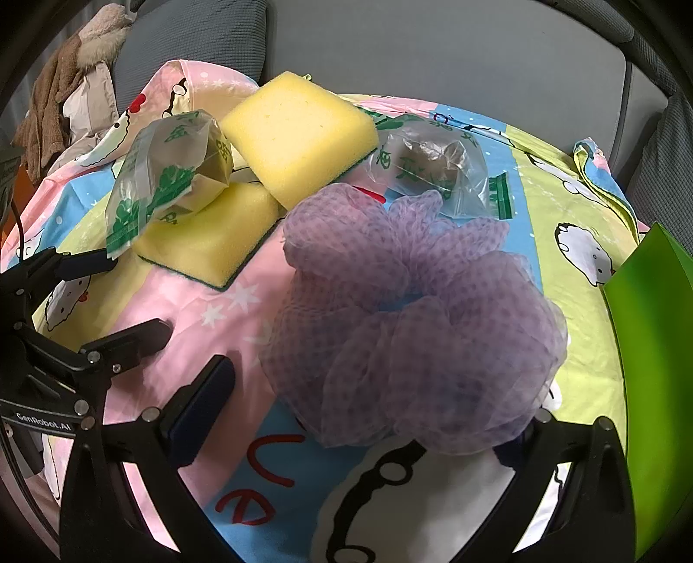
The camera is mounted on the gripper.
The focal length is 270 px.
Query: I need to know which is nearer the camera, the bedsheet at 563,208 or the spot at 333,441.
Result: The spot at 333,441, I think.
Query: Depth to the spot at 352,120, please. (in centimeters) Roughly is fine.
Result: 12 cm or so.
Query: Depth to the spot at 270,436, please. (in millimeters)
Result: Close to 88 mm.
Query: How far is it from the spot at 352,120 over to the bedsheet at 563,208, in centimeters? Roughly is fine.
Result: 23 cm
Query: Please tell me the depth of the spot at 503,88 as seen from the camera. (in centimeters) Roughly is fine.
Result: 30 cm or so.
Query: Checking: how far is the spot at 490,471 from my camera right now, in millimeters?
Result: 75 mm, roughly.
